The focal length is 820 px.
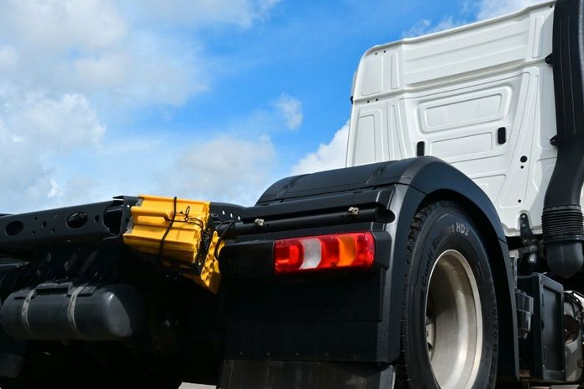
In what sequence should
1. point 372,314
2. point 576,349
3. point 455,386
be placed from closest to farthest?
point 372,314 < point 455,386 < point 576,349

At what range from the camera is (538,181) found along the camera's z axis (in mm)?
5756

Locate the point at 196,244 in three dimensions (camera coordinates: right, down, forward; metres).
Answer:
(-0.41, 0.21, 3.53)

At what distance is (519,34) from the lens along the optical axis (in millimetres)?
6305

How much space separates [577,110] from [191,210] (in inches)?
133

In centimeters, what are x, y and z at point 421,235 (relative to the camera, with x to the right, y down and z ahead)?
(57, 18, 358)

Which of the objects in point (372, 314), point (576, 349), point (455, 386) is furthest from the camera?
point (576, 349)

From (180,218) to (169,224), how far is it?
0.17ft

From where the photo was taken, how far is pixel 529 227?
5.66 metres

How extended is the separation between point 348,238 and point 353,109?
12.1 ft

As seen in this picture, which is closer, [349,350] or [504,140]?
[349,350]

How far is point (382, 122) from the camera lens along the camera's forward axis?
666 centimetres

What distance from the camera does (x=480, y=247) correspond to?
413 centimetres

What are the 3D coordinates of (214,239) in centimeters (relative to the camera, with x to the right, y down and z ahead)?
(-34, 20, 364)

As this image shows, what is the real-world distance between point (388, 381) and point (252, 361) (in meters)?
0.63

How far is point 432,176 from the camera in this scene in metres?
3.74

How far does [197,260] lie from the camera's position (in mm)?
3571

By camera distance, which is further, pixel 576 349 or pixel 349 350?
pixel 576 349

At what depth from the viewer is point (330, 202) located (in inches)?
140

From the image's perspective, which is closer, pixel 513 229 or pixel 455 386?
pixel 455 386

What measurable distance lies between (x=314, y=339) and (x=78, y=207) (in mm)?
1383

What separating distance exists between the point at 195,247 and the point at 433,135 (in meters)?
3.28

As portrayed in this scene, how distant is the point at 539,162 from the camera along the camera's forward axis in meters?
5.80
